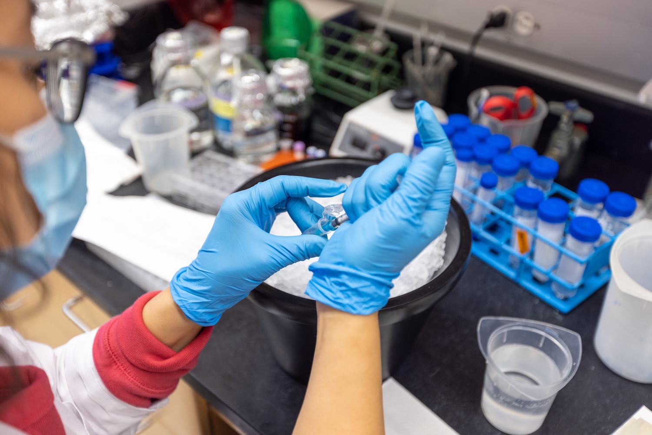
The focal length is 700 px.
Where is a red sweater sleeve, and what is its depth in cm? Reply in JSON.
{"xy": [141, 358], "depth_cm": 73.6}
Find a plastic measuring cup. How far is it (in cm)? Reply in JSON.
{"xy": [160, 142], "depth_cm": 101.9}
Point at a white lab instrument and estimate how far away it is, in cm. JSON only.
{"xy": [377, 130], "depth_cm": 103.0}
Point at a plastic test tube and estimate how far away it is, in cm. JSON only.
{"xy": [551, 232], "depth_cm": 84.8}
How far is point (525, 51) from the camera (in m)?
1.115
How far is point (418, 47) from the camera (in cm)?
117.2
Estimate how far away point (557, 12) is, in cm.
103.2
